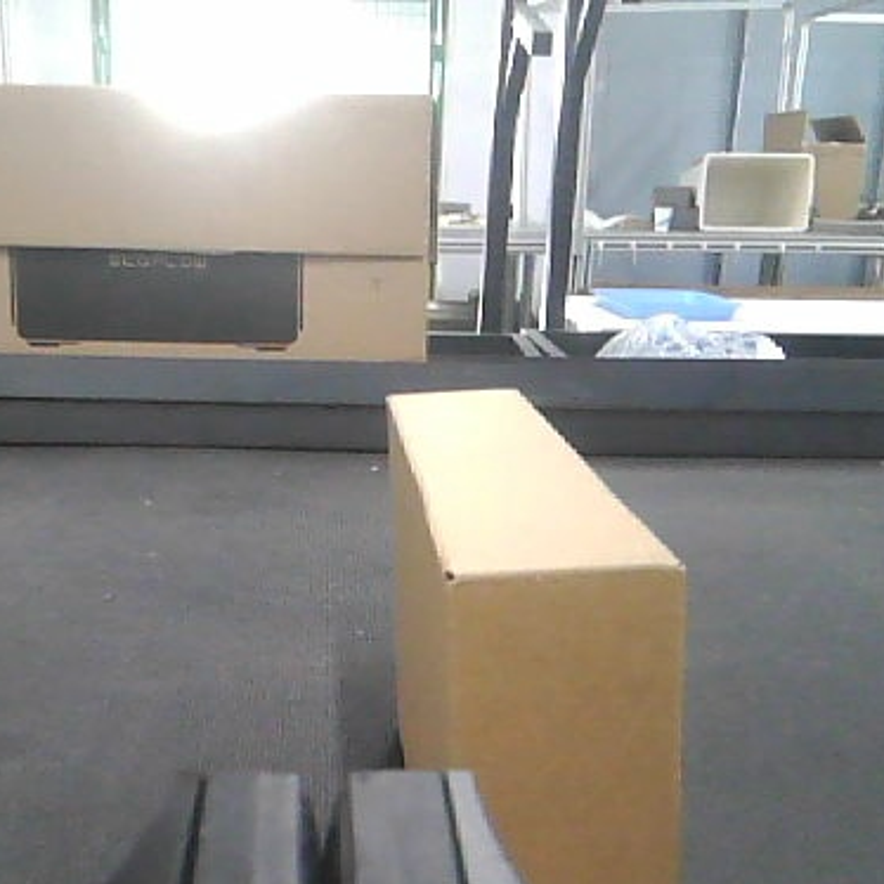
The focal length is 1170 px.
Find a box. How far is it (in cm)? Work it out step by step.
Location: (48, 218)
Edges: (143, 353), (149, 107)
Apparent size = √((149 - 143)² + (353 - 107)²) = 246 px
Physical size ≈ 19.1 cm
Distance from the camera = focal length · physical size / apparent size = 1170 · 19.1 / 246 = 90.8 cm
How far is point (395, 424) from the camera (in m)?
0.43
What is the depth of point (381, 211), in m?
0.94
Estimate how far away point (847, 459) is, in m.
0.96
